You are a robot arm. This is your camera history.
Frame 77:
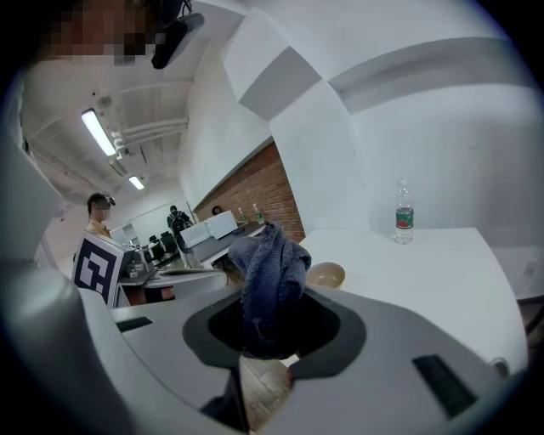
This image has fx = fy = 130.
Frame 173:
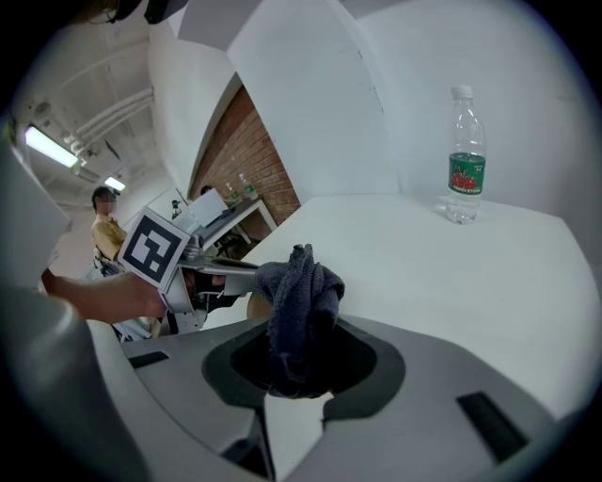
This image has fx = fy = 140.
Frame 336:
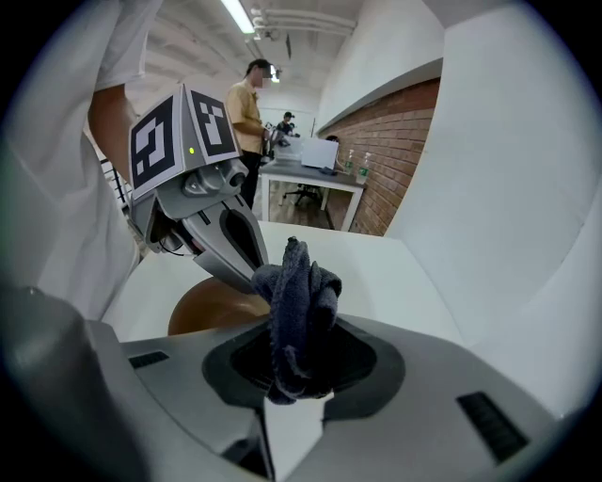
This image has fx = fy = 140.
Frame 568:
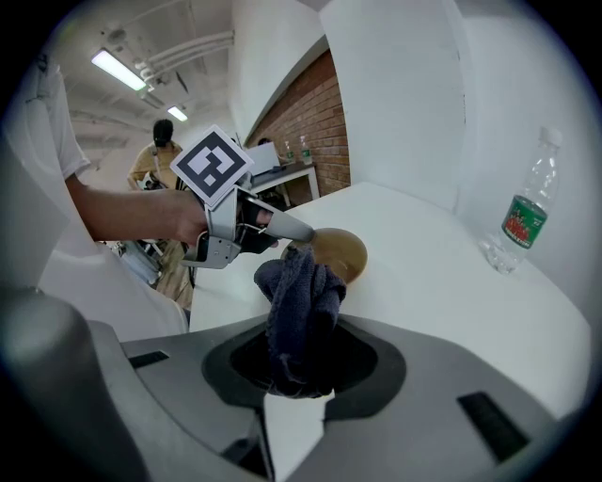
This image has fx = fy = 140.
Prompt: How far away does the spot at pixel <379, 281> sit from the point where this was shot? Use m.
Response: roughly 0.18 m

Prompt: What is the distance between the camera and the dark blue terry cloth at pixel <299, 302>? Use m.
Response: roughly 0.08 m

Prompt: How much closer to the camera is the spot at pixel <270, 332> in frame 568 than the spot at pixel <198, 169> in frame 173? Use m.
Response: 1.61 m

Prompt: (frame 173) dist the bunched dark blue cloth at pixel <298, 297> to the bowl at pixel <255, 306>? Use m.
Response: roughly 0.10 m

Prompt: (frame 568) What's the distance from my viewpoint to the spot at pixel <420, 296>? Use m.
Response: roughly 0.14 m

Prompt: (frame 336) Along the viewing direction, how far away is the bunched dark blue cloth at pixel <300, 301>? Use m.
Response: roughly 0.08 m

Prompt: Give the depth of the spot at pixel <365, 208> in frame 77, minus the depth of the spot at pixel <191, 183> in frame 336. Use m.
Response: 0.40 m

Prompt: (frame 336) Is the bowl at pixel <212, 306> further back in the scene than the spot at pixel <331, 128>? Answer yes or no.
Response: no

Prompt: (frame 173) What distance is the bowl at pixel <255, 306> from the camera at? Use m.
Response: roughly 0.16 m

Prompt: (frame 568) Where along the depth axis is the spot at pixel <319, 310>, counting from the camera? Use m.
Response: roughly 0.08 m

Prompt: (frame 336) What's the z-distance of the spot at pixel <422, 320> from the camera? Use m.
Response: roughly 0.18 m

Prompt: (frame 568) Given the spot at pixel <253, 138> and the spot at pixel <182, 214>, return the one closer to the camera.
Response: the spot at pixel <182, 214>

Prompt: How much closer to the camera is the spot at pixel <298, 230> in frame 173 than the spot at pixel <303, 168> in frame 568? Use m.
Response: 0.68 m

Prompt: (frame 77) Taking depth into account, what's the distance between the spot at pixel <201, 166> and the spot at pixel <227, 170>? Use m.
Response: roughly 0.96 m

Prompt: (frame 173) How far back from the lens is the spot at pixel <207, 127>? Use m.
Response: roughly 0.72 m

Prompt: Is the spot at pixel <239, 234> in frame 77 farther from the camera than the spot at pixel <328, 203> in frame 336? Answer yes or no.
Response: no

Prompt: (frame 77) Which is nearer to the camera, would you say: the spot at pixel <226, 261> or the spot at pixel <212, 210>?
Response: the spot at pixel <212, 210>

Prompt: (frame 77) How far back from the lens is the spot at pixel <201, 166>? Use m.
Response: roughly 1.87 m

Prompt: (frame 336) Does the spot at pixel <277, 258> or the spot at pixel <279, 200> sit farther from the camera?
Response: the spot at pixel <279, 200>

